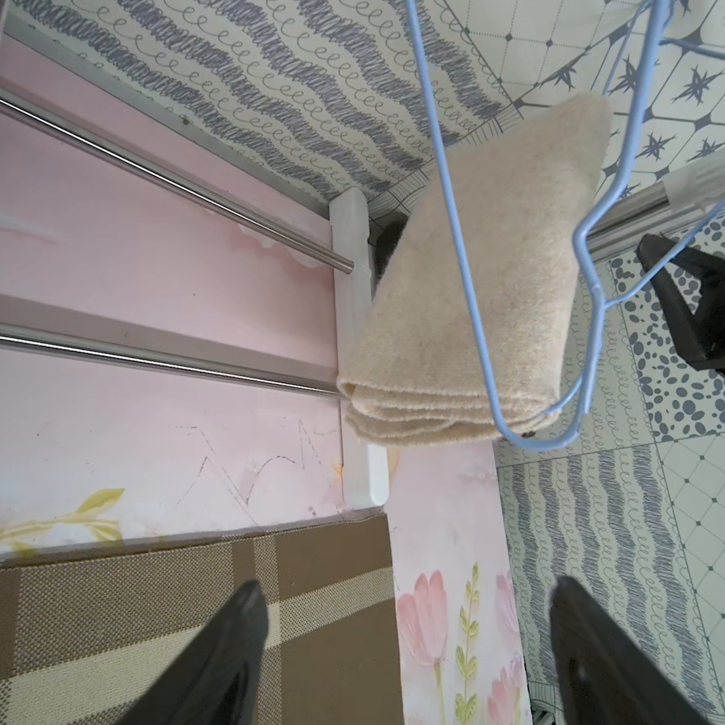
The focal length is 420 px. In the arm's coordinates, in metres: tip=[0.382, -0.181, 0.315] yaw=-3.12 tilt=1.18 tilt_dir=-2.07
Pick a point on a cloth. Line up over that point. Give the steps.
Cloth: pixel (410, 377)
Going straight down, the gripper lands at: (51, 593)
Gap right in the image ≈ 0.120 m
Gap up in the image ≈ 0.123 m
Image right, in the arm's axes = (cos(yaw), sin(yaw)) = (cos(-3.12), sin(-3.12)) = (-1.000, -0.022)
Image up, in the arm's axes = (-sin(yaw), cos(yaw)) = (0.022, -1.000)
Move = gap right × image right + gap up × image up = 0.120 × (-1.000, -0.022) + 0.123 × (0.022, -1.000) = (-0.117, -0.126) m
Goal = tip + move = (0.382, -0.181) + (-0.117, -0.126) = (0.265, -0.307) m
Length of the move = √((-0.117)² + (-0.126)²) = 0.172 m
Already lined up (within 0.02 m)? 0.172 ≥ 0.02, so no
